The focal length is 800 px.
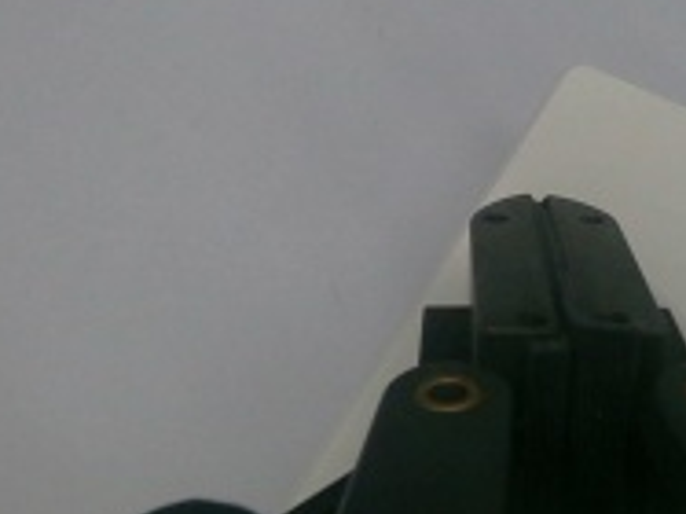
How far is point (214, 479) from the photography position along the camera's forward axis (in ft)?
0.45

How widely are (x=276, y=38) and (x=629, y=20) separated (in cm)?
8.1

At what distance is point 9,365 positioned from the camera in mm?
150

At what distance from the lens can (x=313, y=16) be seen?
182 millimetres

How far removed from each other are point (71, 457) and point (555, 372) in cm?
9.5

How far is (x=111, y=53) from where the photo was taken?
0.596ft

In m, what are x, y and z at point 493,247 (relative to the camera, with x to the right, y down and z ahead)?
(0.018, -0.001, 0.093)

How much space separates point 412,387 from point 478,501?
0.055ft

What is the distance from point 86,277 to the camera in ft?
0.51

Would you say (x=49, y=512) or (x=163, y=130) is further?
(x=163, y=130)

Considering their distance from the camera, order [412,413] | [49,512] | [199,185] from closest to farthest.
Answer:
[412,413], [49,512], [199,185]

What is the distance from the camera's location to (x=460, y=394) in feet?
0.24

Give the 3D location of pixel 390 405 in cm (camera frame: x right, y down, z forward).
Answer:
(0.4, 1.3, 7.2)

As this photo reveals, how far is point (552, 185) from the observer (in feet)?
0.42

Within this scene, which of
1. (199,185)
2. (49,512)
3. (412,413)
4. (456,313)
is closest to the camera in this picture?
(412,413)

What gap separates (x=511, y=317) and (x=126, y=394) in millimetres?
87

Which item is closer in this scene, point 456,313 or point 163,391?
point 456,313

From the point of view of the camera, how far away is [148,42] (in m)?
0.18

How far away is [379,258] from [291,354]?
24 millimetres

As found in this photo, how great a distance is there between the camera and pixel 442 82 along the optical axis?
0.17 meters

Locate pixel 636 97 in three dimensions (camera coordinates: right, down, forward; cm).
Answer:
(5.2, -2.8, 13.4)

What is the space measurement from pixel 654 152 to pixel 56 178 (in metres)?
0.12

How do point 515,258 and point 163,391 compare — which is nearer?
point 515,258
